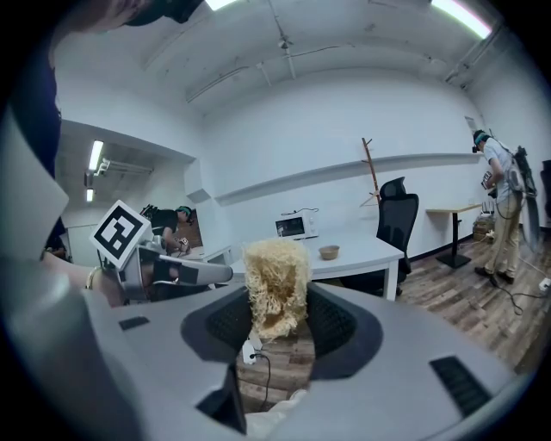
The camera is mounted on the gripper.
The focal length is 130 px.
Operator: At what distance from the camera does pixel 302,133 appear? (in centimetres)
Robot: The depth is 150.5cm.
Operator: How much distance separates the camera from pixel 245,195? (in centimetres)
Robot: Depth: 189.4cm.
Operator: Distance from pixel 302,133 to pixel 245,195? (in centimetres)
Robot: approx 118.4cm
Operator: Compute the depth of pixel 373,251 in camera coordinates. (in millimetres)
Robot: 577mm from the camera.
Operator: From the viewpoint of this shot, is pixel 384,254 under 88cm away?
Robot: yes
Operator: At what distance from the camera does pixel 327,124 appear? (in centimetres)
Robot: Close to 141.3cm.
